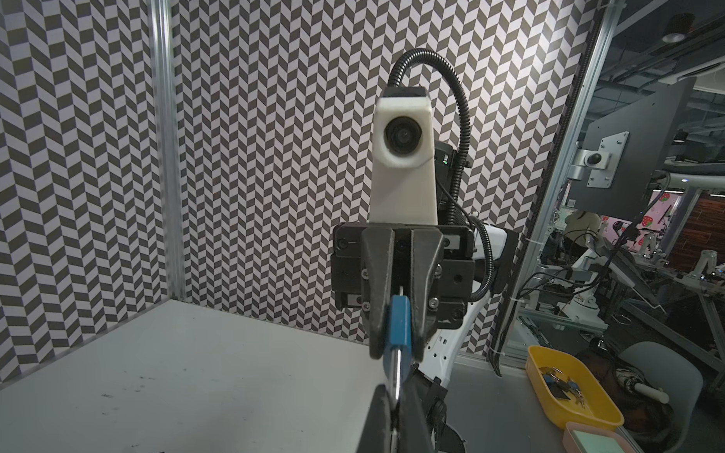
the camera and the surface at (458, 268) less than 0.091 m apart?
Nope
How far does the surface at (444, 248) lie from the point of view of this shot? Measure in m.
About 0.187 m
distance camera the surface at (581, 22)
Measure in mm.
About 570 mm
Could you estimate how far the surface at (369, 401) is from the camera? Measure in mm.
About 553 mm
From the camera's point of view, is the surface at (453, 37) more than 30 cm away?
Yep
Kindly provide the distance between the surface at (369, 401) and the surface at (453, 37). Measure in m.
About 0.799 m
